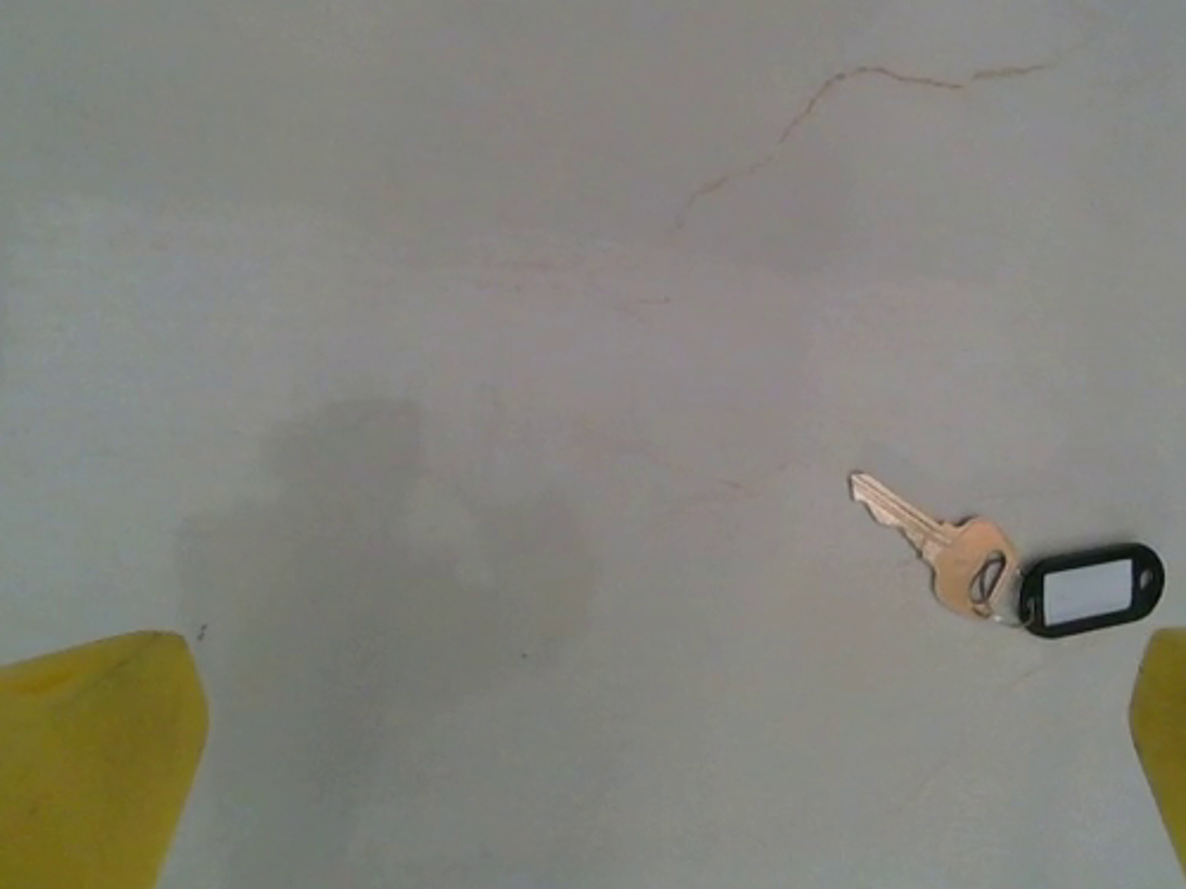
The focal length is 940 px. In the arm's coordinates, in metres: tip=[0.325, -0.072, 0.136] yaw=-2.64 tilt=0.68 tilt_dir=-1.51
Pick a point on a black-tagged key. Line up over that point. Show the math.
Black-tagged key: pixel (1106, 586)
Going straight down, the gripper lands at: (490, 570)
Error right in the image ≈ 0.167 m
Error up in the image ≈ -0.012 m
Image right, in the arm's axes = (cos(yaw), sin(yaw)) = (cos(-2.64), sin(-2.64)) = (-0.877, -0.481)
Image up, in the arm's axes = (-sin(yaw), cos(yaw)) = (0.481, -0.877)
Move = error right × image right + error up × image up = 0.167 × (-0.877, -0.481) + (-0.012) × (0.481, -0.877) = (-0.152, -0.070) m
Target = tip + move = (0.325, -0.072) + (-0.152, -0.070) = (0.173, -0.142) m
Distance to move = √((-0.152)² + (-0.070)²) = 0.167 m
Lined up already (within 0.02 m)? 0.167 ≥ 0.02, so no
